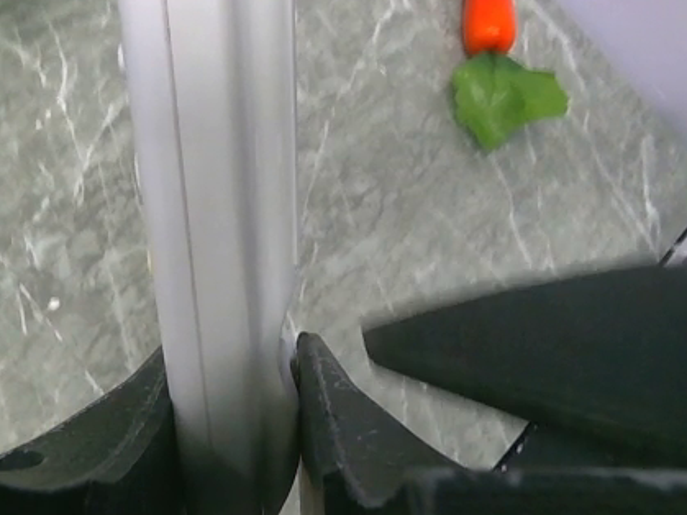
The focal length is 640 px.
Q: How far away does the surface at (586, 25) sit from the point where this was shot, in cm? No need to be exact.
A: 72
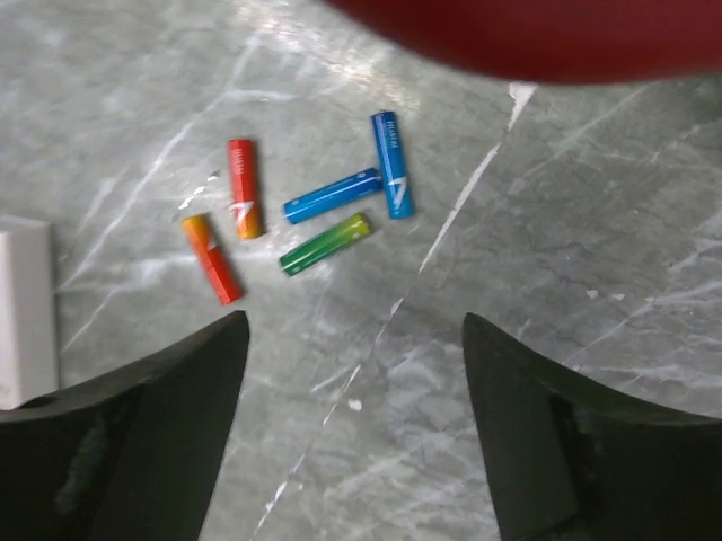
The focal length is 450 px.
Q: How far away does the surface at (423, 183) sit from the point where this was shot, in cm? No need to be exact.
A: 19
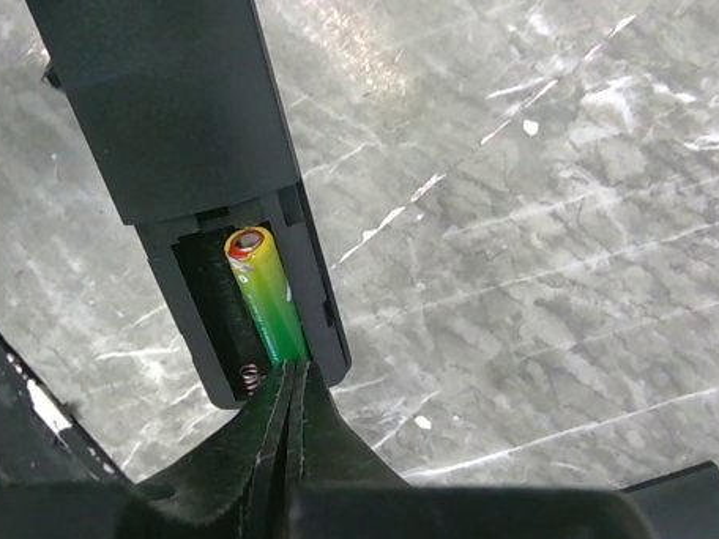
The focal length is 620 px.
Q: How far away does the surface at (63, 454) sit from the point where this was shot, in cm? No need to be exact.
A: 30
